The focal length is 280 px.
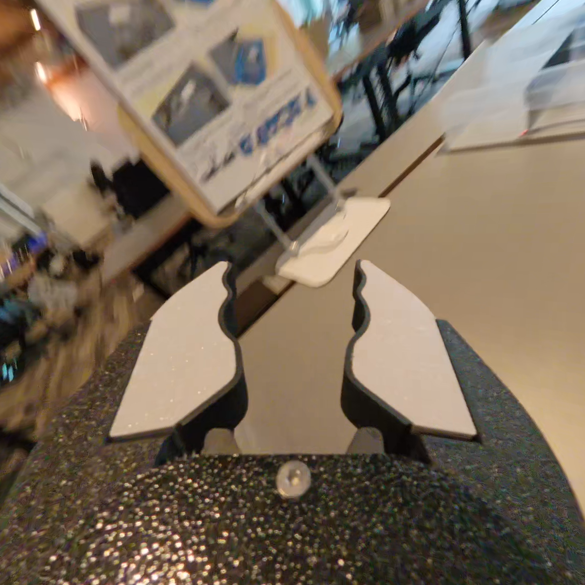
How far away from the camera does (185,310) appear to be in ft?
0.310

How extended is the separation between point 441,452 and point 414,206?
51.9 cm

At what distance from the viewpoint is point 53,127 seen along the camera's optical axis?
4.986 meters

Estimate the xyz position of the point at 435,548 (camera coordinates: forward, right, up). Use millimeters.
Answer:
(42, 21, -37)

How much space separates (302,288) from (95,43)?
463mm

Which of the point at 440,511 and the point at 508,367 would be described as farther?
the point at 508,367

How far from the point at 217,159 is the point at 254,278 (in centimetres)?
25.0

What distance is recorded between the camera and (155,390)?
0.226ft

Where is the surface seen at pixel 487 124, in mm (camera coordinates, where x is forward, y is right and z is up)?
(482, 340, 294)

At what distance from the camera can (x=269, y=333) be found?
19.00 inches

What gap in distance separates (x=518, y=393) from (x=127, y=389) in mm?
316

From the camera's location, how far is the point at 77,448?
0.058 metres

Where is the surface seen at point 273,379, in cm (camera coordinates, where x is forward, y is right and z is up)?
(41.4, -2.8, -12.6)

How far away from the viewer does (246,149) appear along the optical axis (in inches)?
19.09

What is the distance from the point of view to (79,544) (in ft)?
0.141

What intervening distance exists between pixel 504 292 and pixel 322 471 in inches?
14.23

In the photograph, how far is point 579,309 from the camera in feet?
0.893

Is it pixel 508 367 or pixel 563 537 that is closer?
pixel 563 537

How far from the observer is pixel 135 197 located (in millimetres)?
2492
